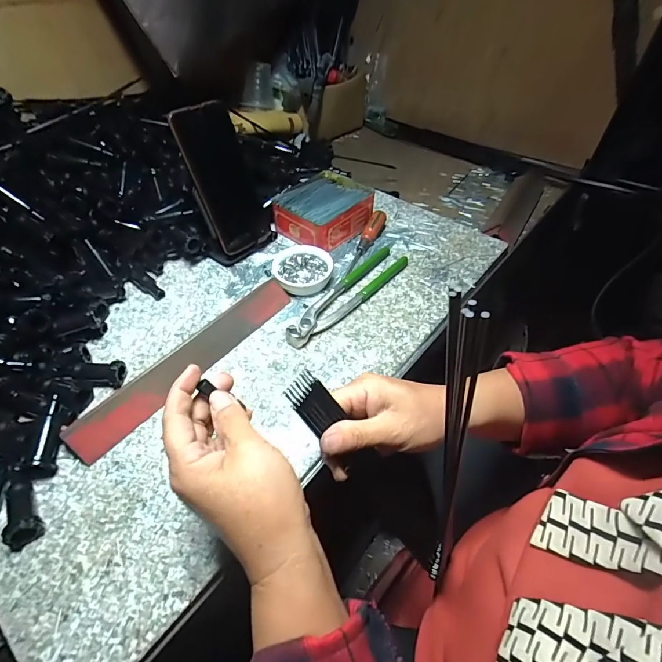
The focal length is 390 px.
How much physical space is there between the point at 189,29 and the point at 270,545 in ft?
2.198

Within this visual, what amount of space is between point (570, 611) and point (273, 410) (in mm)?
259

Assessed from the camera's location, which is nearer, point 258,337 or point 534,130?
point 258,337

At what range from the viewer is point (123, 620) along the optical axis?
27.1cm

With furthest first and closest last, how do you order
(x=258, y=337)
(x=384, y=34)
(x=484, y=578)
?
(x=384, y=34), (x=258, y=337), (x=484, y=578)

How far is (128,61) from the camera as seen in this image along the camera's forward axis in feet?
2.082

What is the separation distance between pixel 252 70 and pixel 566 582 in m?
0.824

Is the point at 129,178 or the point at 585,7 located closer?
the point at 129,178

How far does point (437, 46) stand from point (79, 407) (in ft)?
2.507

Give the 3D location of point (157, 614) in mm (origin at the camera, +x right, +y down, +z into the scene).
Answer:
(-120, 197, 273)

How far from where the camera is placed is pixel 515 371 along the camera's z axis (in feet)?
1.124

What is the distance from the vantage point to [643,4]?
530 mm

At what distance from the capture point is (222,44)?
634 millimetres

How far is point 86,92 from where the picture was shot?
0.666 m

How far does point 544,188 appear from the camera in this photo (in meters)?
0.710

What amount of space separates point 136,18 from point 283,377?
52.6 cm

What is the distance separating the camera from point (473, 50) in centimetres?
69.8

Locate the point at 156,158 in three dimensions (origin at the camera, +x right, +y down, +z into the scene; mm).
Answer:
(-251, -248, 564)

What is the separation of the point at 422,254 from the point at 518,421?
28.0cm

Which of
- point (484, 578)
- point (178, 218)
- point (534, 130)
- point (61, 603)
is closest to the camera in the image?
point (61, 603)

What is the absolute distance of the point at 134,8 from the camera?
0.515 m

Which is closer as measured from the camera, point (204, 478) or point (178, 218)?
point (204, 478)

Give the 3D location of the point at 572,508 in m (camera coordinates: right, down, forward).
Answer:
(0.155, 0.113, 0.251)
